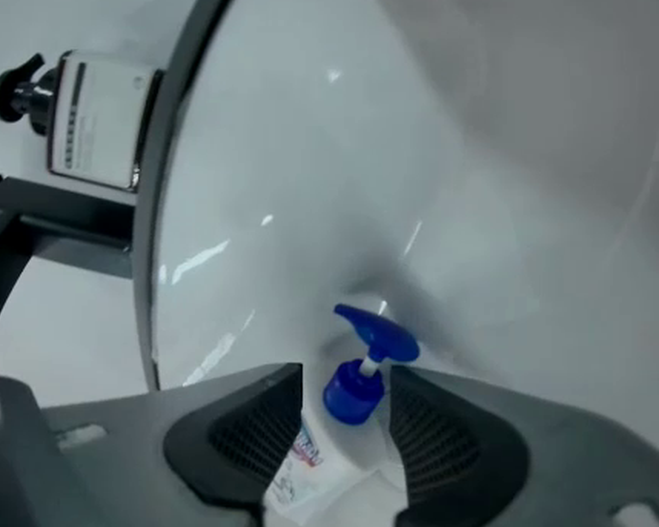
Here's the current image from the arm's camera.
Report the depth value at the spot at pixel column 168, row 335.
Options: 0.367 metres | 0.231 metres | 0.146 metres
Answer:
0.146 metres
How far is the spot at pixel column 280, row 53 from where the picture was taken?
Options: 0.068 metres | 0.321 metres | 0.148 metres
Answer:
0.068 metres
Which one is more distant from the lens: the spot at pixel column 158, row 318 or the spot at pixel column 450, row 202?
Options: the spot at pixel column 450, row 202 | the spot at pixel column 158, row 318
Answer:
the spot at pixel column 158, row 318
